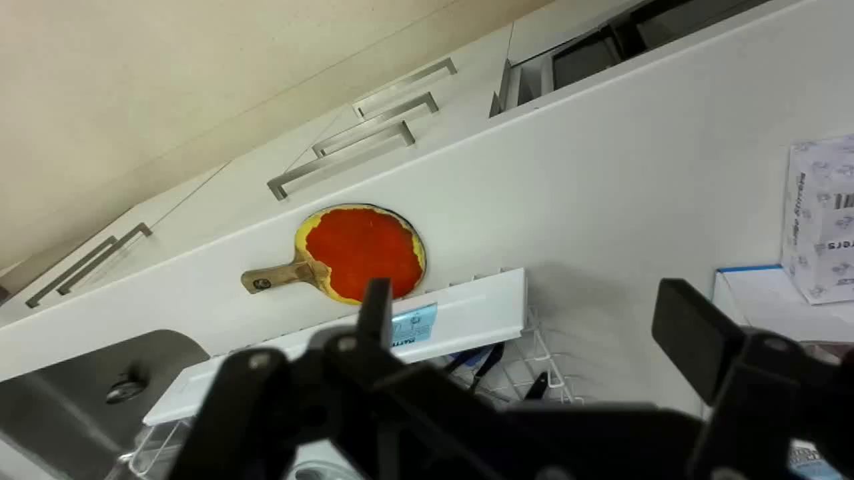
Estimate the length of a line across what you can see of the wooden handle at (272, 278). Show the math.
Real span ≈ 9.9 cm
Opposite edges: (241, 283), (313, 272)
Span in pixels = √((313 - 241)² + (283 - 272)²) = 73 px
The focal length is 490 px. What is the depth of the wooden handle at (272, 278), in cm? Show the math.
Depth = focal length · real span / span in pixels = 490 · 9.9 / 73 = 66.5 cm
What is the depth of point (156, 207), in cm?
155.2
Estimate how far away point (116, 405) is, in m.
1.00
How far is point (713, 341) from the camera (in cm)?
12.7
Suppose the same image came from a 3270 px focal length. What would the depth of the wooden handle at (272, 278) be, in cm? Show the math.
Depth = focal length · real span / span in pixels = 3270 · 9.9 / 73 = 443.5 cm
